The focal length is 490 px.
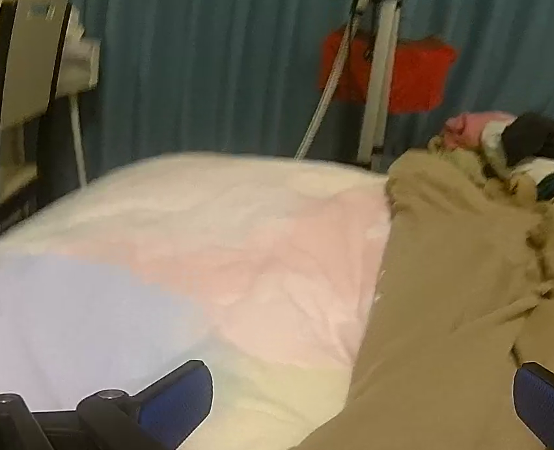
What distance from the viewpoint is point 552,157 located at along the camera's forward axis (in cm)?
110.3

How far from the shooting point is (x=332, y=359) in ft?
0.903

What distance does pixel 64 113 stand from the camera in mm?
1709

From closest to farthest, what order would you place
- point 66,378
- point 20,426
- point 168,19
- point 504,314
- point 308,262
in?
point 20,426, point 66,378, point 504,314, point 308,262, point 168,19

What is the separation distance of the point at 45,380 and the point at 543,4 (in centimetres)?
168.5

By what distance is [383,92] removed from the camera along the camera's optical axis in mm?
1056

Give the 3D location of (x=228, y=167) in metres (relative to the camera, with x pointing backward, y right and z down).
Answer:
(-0.514, -0.052, -0.061)

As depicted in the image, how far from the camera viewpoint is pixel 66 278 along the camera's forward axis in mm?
316

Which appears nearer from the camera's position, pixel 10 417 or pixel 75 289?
pixel 10 417

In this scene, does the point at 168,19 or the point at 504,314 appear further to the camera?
the point at 168,19

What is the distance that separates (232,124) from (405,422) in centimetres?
157.6

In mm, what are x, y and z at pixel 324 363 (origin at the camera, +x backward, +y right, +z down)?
(-271, 26, 80)

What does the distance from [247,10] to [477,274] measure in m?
1.474

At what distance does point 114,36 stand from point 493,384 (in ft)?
6.070

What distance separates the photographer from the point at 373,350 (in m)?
0.276

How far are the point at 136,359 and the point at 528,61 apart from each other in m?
1.597

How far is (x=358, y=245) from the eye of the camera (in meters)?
0.395

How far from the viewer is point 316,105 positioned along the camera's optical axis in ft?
5.296

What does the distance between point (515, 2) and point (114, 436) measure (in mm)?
1700

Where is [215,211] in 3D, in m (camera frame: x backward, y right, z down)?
(-0.429, -0.055, -0.012)

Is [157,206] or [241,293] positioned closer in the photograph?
[241,293]

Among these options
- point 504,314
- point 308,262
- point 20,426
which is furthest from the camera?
point 308,262

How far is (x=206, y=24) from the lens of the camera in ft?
5.285
